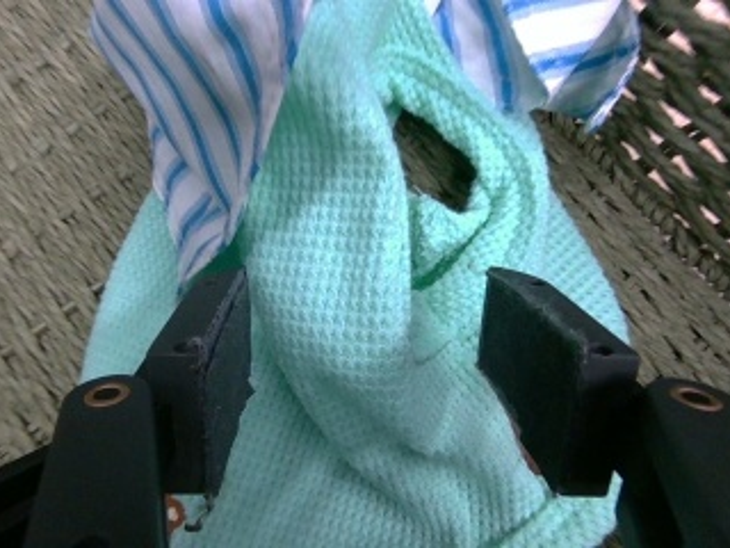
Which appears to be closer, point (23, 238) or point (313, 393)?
point (313, 393)

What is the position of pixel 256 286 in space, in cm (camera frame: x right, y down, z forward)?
(-2.6, 0.3, 11.7)

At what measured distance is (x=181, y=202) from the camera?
0.126m

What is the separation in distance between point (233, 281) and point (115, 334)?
0.193 ft

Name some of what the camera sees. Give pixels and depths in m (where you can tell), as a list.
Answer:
- blue-and-white striped cloth (206, 103)
- mint-green waffle cloth (354, 343): 0.119 m

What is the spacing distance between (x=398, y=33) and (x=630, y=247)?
97 millimetres

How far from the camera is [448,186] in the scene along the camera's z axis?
0.158 m

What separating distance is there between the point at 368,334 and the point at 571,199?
8.8 centimetres

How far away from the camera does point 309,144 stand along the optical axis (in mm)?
98

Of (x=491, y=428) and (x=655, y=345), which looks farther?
(x=655, y=345)

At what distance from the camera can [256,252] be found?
0.397ft

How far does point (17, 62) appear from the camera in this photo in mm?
155

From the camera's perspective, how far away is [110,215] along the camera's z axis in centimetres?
14.9

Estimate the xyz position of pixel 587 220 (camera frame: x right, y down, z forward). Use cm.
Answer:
(7.0, -1.7, 16.2)

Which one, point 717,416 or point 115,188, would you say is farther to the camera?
point 115,188

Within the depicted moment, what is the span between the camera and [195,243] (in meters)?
0.114

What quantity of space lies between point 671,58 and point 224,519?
0.528 feet

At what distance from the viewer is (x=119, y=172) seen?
15.2 centimetres
